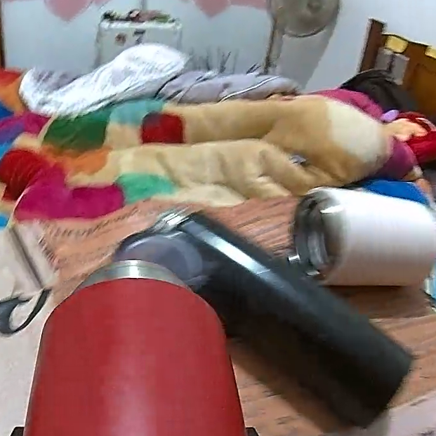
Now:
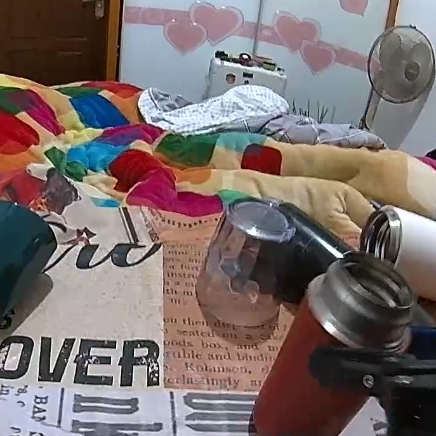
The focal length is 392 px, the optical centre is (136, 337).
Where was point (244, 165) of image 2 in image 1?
[143, 139]
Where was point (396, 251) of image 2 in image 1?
[339, 247]
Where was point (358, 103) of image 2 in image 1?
[261, 42]
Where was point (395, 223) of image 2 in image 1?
[332, 210]
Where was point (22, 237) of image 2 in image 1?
out of view
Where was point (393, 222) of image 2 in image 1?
[328, 208]
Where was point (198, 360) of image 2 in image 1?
out of view
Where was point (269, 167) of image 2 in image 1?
[172, 136]
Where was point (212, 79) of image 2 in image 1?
[102, 42]
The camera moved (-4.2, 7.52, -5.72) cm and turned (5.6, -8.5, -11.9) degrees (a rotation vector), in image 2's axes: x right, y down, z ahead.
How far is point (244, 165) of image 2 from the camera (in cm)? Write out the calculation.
Same point in image 1: (143, 139)
Lens distortion: too large to triangulate
Depth ~ 72.8 cm
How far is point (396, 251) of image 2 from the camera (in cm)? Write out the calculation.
Same point in image 1: (339, 247)
Lens distortion: too large to triangulate
Depth ~ 30.4 cm
